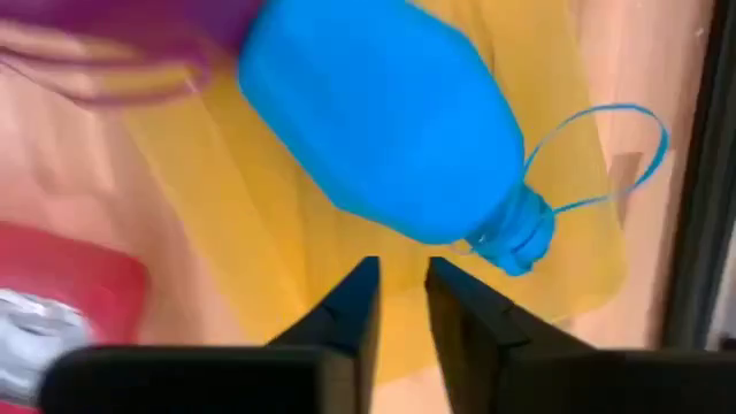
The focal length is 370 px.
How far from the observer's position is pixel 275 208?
0.784 ft

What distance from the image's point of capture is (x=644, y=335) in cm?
27.1

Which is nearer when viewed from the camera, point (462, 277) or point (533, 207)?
point (462, 277)

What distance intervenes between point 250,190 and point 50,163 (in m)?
0.122

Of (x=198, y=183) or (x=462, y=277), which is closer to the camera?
(x=462, y=277)

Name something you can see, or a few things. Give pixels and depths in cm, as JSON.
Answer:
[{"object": "blue bottle", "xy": [385, 131], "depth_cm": 14.0}]

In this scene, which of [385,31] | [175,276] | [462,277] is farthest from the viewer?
[175,276]

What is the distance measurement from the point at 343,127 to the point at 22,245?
0.680ft

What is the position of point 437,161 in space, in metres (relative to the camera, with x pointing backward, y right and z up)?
(-0.145, 0.027, 0.019)

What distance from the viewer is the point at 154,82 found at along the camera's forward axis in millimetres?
217

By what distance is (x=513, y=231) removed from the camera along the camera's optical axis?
0.176 metres

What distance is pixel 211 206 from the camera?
0.778 feet

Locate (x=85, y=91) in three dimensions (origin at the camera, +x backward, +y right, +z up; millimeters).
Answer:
(-217, -165, 69)

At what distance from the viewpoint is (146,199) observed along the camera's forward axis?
0.235m

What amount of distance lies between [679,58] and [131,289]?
355 millimetres

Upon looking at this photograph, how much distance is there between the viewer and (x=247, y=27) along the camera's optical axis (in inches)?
5.34

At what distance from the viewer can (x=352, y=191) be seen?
14.9cm

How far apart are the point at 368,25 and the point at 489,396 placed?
12.2cm
